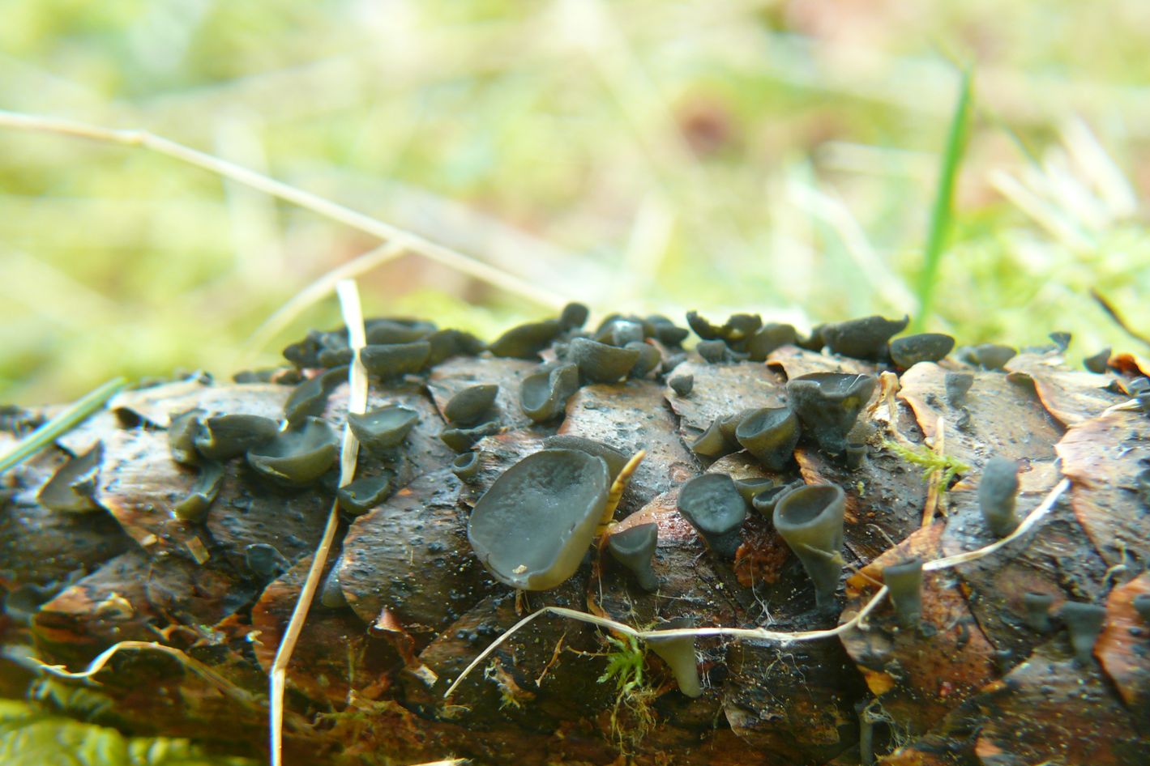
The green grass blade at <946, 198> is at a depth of 4.2 in.
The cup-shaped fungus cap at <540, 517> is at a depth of 2.5 in.
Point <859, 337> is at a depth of 2.9 in.
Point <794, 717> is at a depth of 2.5 in.
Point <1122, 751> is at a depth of 2.3 in.
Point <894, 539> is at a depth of 2.5 in.
